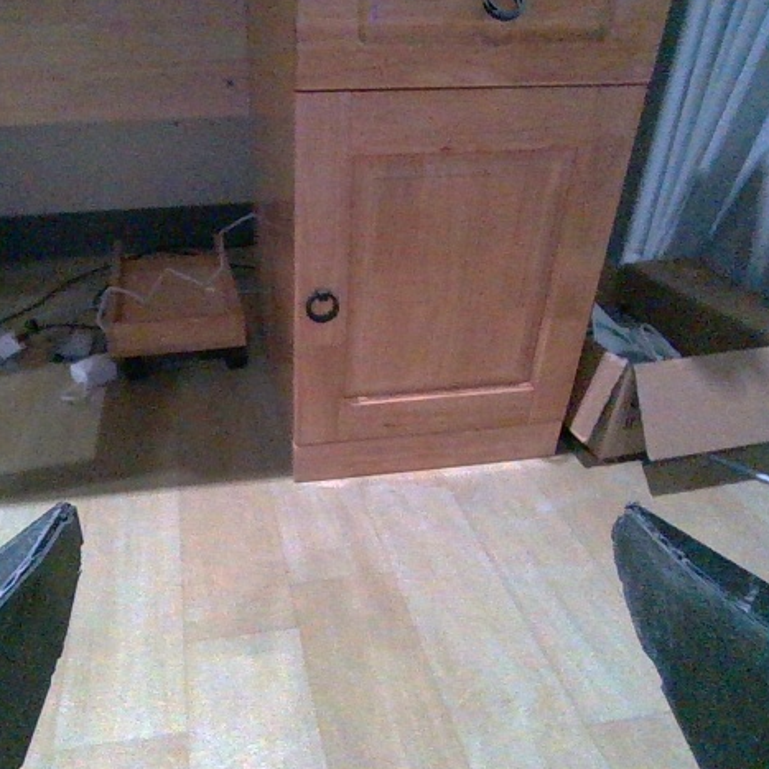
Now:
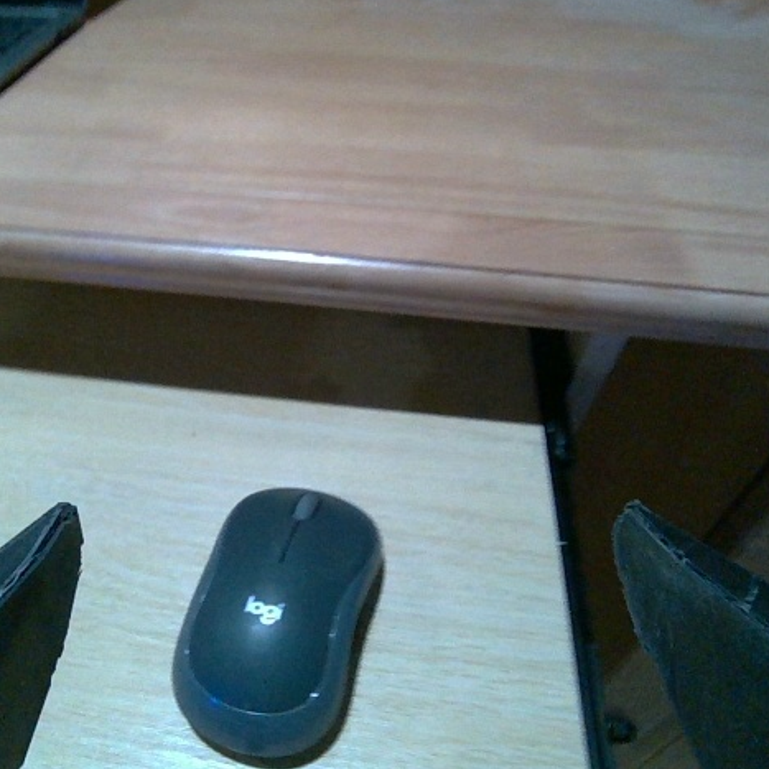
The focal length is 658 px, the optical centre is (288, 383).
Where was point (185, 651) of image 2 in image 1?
out of view
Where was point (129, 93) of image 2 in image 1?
out of view
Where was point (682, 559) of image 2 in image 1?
on the gripper
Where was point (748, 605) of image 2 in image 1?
on the gripper
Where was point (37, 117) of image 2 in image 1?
out of view
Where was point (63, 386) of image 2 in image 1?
out of view
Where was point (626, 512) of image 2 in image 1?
on the gripper
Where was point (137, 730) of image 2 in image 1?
out of view
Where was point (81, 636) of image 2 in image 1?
out of view
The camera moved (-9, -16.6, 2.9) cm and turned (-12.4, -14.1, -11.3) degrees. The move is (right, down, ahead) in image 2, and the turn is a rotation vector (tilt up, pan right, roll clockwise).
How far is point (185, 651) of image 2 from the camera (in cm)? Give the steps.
In image 1: out of view, so can't triangulate
Estimated depth ≈ 20.1 cm
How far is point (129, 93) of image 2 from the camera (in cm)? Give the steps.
In image 1: out of view, so can't triangulate
Estimated depth ≈ 39.5 cm
